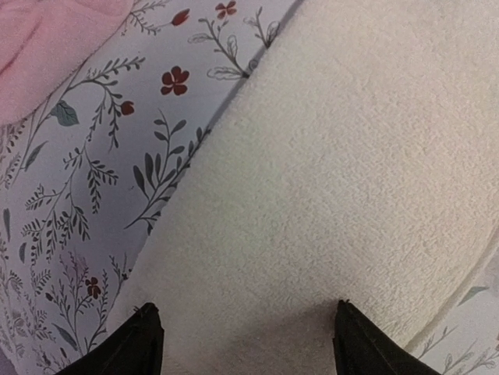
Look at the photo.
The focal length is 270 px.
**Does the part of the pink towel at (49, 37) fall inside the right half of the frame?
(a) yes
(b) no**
(b)

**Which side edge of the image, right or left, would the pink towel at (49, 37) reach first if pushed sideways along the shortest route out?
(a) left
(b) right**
(a)

